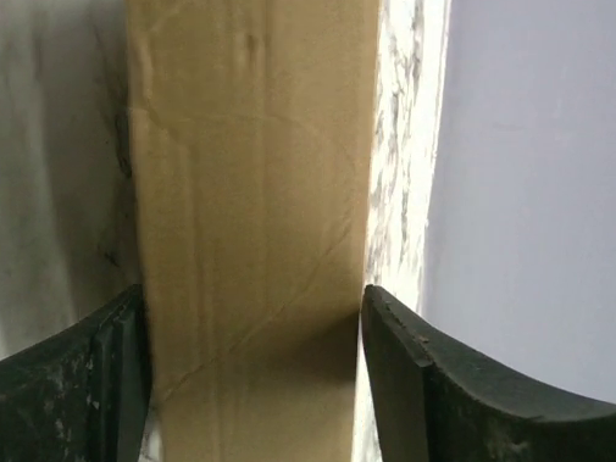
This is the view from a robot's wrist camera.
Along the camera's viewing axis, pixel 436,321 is 0.62 m out.
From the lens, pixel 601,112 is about 0.49 m away.
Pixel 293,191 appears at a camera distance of 0.12 m.
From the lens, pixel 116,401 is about 0.10 m away.
